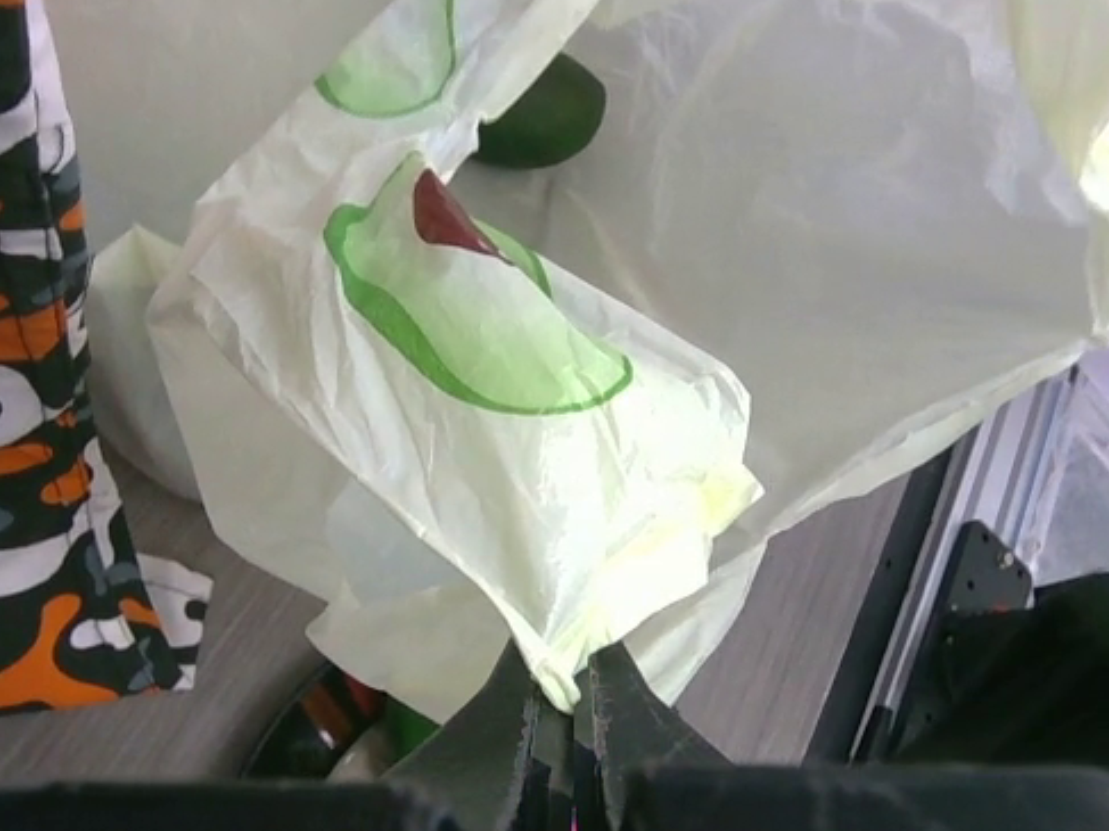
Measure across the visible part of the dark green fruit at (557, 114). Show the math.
Physical size: about 6.6 cm
Endpoints: (499, 167), (597, 78)
Apparent size = sqrt((597 - 499)^2 + (167 - 78)^2) = 132 px
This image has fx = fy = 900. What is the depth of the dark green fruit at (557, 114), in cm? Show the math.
Depth = focal length * physical size / apparent size = 900 * 6.6 / 132 = 45.0 cm
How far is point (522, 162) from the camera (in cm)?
45.0
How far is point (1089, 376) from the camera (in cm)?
72.9
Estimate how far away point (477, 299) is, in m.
0.13
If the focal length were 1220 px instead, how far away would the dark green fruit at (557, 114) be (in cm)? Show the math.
Depth = focal length * physical size / apparent size = 1220 * 6.6 / 132 = 61.0 cm
